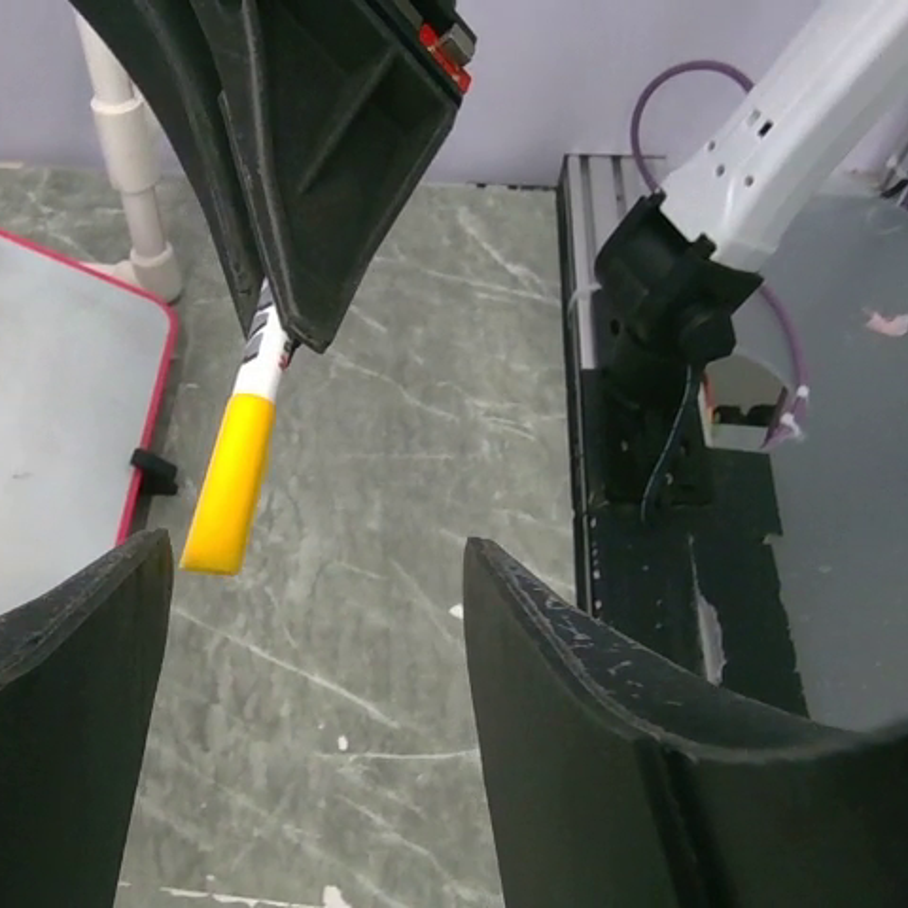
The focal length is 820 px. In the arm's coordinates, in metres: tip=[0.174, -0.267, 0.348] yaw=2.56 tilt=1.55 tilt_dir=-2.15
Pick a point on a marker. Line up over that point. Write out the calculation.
Marker: at (231, 487)
Spot straight below the gripper: (373, 900)
Gap right in the image ≈ -0.020 m
Gap up in the image ≈ 0.021 m
Image right, in the arm's axes = (cos(yaw), sin(yaw)) = (cos(2.56), sin(2.56)) = (-0.836, 0.549)
Image up, in the arm's axes = (-sin(yaw), cos(yaw)) = (-0.549, -0.836)
Move = gap right × image right + gap up × image up = -0.020 × (-0.836, 0.549) + 0.021 × (-0.549, -0.836) = (0.005, -0.029) m
Goal = tip + move = (0.174, -0.267) + (0.005, -0.029) = (0.179, -0.296) m
Distance to move = √(0.005² + (-0.029)²) = 0.029 m
Lined up before the move (within 0.02 m)? 0.029 ≥ 0.02, so no
